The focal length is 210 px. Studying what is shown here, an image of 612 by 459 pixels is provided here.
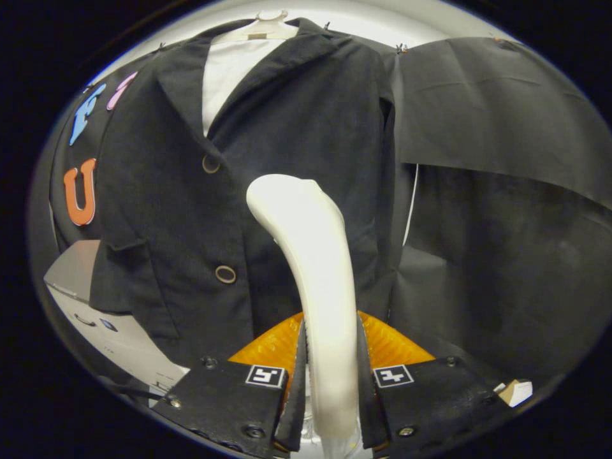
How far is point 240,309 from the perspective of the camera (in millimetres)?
204

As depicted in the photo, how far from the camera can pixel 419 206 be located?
72.3 cm

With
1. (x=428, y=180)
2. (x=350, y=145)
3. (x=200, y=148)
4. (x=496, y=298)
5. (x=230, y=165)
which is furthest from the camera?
(x=428, y=180)

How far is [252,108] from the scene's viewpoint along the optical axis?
0.166 m

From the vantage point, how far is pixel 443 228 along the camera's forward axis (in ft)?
2.040

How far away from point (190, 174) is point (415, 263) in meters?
0.839

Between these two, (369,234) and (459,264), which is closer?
(369,234)

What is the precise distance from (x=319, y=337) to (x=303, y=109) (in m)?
0.230

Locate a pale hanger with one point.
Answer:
(265, 29)

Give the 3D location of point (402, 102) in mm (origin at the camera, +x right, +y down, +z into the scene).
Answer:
(373, -612, 621)

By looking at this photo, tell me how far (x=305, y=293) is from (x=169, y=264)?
0.153 m

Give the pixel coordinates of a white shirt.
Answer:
[227,69]

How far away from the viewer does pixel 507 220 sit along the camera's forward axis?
1.187ft

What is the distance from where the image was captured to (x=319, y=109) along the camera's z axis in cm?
18.5

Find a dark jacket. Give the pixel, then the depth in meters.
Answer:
(175, 190), 0.163 meters

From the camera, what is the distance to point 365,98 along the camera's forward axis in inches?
7.57

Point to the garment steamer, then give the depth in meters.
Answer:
(313, 254), 0.124 meters

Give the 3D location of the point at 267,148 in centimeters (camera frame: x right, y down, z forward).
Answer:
(-4.0, -9.0, 18.3)

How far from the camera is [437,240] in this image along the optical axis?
0.653 m

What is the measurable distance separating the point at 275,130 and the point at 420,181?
719mm

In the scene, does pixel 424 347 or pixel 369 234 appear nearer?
pixel 369 234
